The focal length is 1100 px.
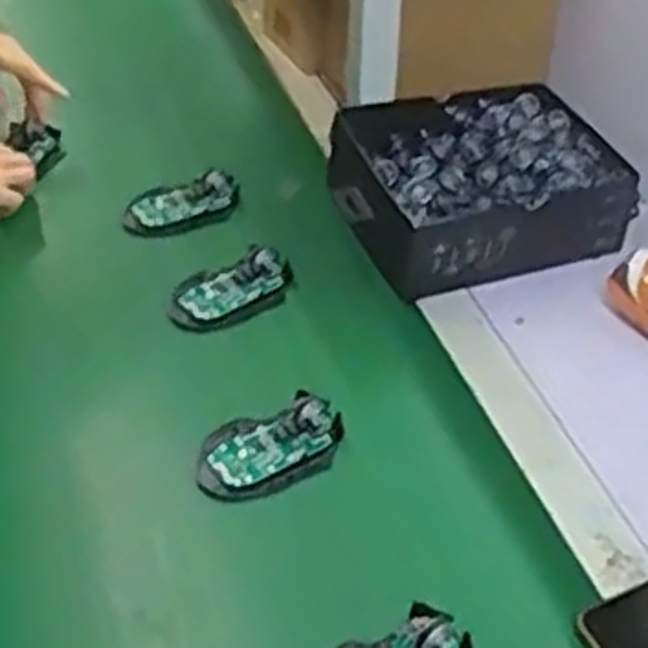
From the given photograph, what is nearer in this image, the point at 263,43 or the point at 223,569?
the point at 223,569

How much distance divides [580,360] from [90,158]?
0.541m

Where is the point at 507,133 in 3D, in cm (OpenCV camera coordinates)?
(17.7, -18.4, 104.3)

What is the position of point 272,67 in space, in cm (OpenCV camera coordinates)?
(-6.2, -30.7, 130.0)

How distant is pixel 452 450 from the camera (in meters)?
0.833

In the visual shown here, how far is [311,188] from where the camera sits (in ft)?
3.597

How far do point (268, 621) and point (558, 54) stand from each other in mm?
706

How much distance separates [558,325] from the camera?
3.126ft

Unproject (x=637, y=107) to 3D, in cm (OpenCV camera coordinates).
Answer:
(31.3, -21.6, 107.5)

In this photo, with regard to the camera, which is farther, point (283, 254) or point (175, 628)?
point (283, 254)

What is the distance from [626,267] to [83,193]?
1.727 feet

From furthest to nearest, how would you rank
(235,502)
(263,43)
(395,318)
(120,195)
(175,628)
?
(263,43), (120,195), (395,318), (235,502), (175,628)

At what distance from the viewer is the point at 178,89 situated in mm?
1264

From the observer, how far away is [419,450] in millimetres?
831

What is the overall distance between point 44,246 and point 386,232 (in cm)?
32.2

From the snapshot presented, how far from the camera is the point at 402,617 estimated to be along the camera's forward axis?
722mm

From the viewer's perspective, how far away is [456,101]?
1.059 metres

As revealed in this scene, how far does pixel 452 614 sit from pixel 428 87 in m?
0.609

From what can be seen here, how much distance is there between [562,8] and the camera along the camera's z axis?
3.723ft

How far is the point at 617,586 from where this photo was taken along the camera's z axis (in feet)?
2.444

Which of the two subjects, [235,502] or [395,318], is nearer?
[235,502]

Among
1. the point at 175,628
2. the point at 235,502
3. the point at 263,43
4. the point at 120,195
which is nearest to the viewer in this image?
the point at 175,628

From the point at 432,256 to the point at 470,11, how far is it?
1.049 ft
